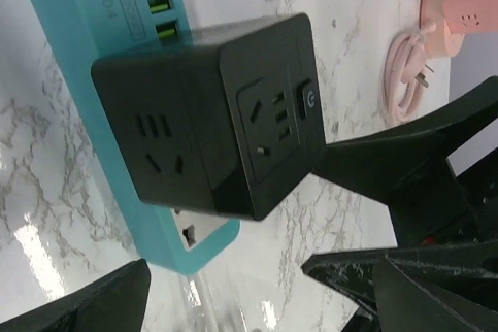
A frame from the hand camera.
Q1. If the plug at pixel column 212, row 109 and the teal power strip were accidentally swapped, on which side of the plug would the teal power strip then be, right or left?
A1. Right.

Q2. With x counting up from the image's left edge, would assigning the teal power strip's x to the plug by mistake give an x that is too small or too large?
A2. Too small.

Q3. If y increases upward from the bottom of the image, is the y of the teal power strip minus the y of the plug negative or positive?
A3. Positive.

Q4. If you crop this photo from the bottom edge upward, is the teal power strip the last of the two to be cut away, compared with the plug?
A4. Yes.

